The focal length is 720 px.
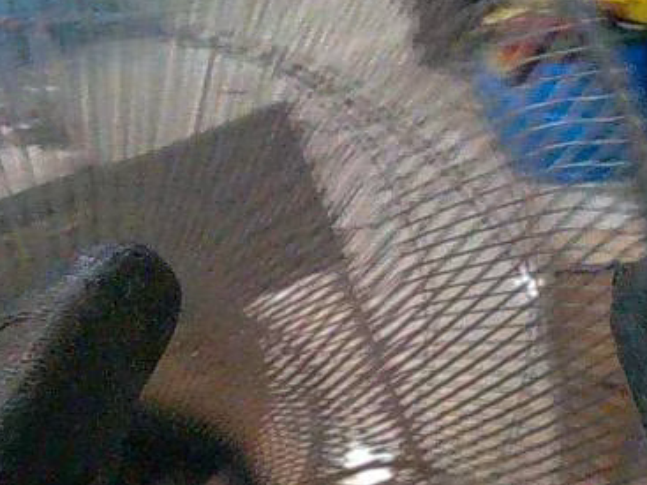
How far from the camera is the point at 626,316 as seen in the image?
9.7cm

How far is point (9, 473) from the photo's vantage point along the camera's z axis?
63mm

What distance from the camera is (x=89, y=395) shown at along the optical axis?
0.08 metres

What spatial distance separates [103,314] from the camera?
0.278 feet

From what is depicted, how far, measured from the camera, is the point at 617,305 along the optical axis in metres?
0.10

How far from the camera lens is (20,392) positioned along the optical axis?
68 mm

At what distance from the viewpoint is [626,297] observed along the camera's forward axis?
97mm

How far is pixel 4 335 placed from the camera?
0.238 feet

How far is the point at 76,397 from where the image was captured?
0.247ft
